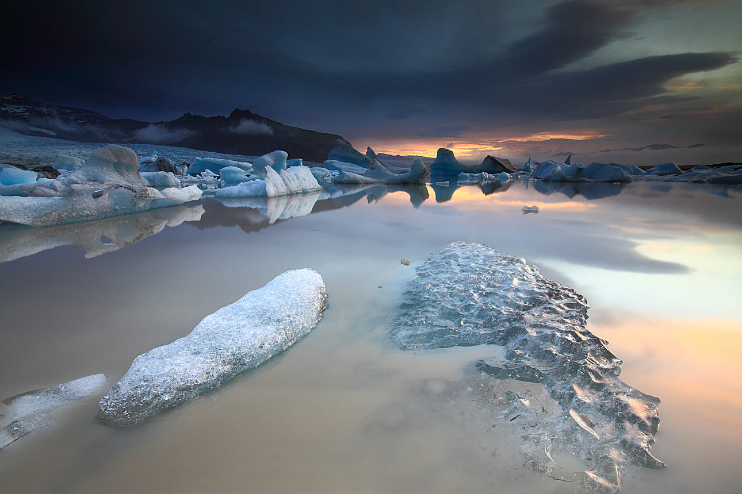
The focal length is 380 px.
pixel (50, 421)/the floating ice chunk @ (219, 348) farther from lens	the floating ice chunk @ (219, 348)
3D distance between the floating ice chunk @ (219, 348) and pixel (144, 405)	0.3 m
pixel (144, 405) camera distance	1.2 m
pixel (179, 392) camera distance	1.2 m
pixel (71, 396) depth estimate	1.2 m
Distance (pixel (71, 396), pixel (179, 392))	0.3 m
